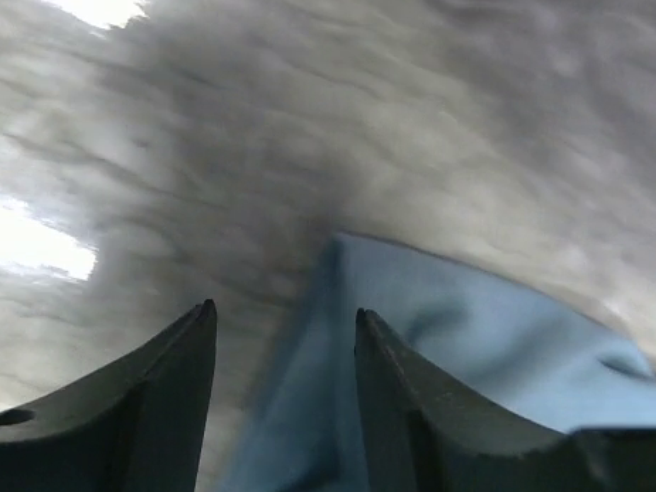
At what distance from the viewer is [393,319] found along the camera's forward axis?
16.7cm

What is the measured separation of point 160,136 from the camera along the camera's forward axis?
13.5 centimetres

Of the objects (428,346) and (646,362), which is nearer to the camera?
(428,346)

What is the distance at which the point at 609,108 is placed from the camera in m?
0.165

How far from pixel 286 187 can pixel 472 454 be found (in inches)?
4.26

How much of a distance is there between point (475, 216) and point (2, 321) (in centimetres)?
13.3

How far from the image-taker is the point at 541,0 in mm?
149

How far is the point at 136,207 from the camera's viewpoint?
13.9cm

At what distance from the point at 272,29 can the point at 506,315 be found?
0.363ft

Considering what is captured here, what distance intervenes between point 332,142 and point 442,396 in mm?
80

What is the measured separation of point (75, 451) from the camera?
2.39 inches

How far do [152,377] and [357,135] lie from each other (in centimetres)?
8.4

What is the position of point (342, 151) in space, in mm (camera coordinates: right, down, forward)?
(4, -25, 148)

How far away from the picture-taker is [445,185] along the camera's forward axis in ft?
0.521

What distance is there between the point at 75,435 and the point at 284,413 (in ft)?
0.361

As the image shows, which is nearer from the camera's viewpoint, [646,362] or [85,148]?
[85,148]

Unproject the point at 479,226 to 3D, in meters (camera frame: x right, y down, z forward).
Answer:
(0.045, -0.006, 0.166)

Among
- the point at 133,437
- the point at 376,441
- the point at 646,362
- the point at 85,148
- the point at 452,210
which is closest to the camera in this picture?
the point at 133,437

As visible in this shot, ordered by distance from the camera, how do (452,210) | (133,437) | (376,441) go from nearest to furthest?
1. (133,437)
2. (376,441)
3. (452,210)

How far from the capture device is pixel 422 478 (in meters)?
0.065

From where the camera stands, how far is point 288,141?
14.3 cm

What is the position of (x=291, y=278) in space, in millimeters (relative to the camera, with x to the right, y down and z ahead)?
(-10, 9, 156)
